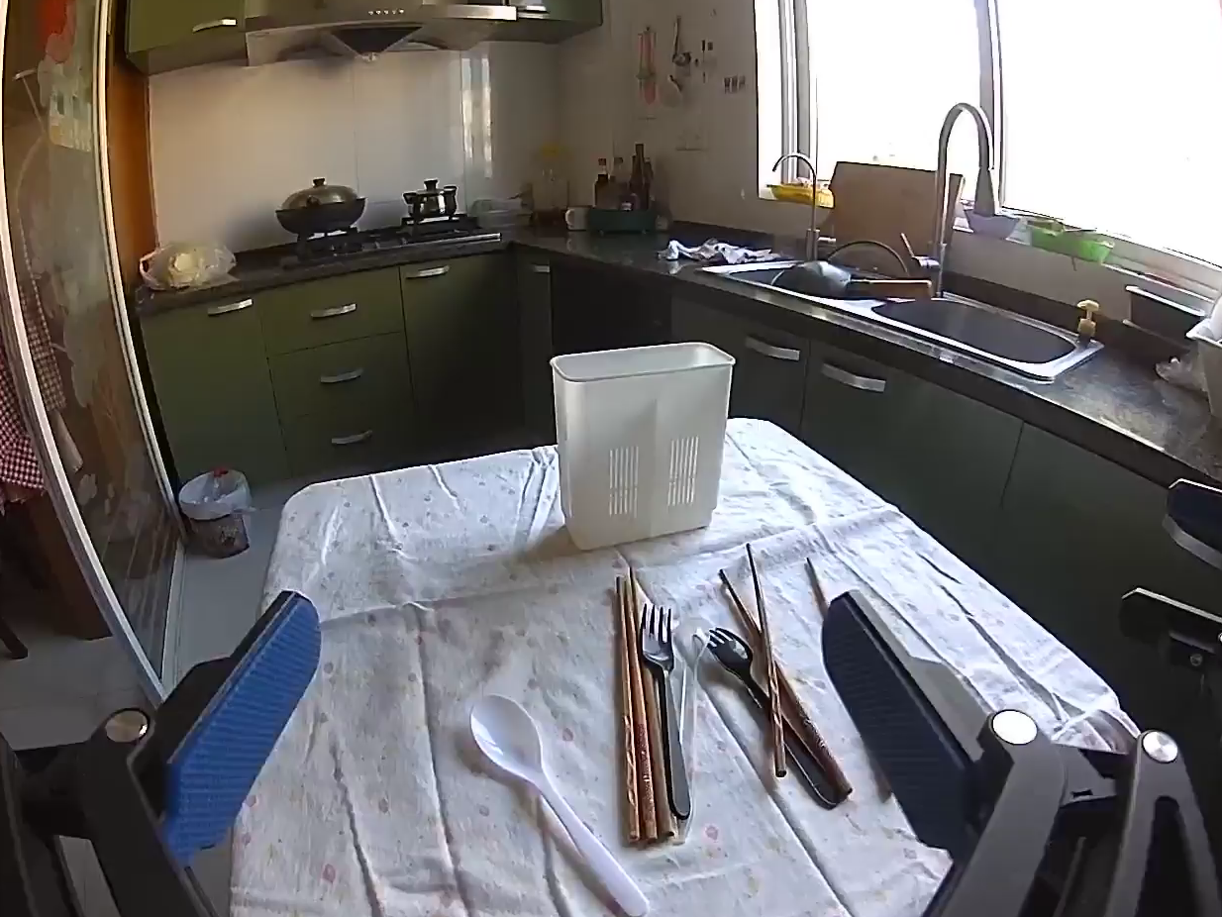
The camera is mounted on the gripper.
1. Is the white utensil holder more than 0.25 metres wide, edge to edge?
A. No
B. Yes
A
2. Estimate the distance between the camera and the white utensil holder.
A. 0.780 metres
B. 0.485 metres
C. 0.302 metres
B
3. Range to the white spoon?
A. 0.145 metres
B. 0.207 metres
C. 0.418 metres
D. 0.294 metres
D
